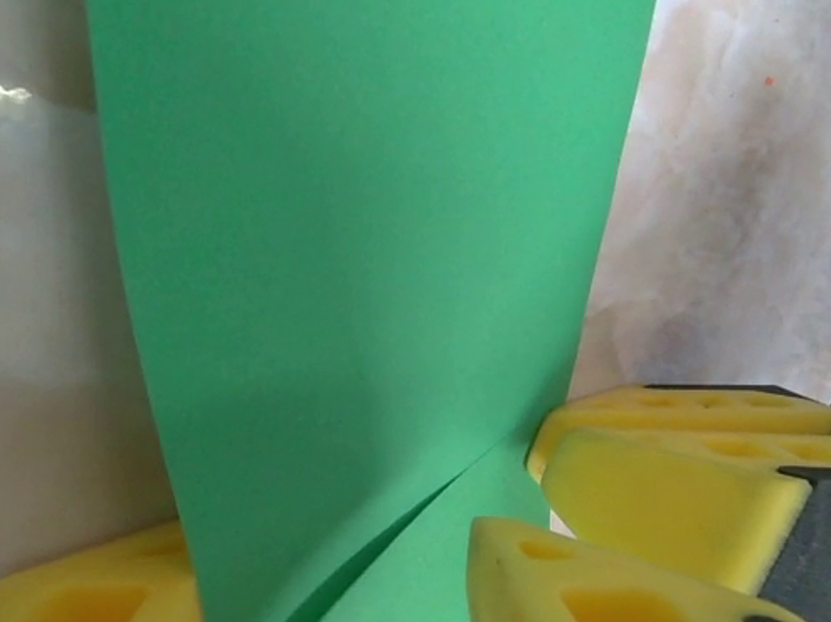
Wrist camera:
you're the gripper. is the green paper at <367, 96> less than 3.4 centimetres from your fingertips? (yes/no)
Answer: no
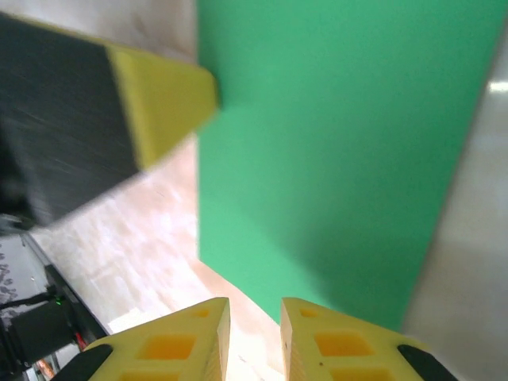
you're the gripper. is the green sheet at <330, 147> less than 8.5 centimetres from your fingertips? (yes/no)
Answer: yes
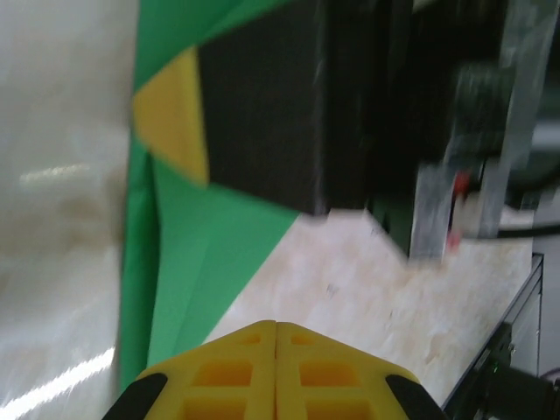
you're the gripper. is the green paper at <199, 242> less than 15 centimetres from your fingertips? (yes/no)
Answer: yes
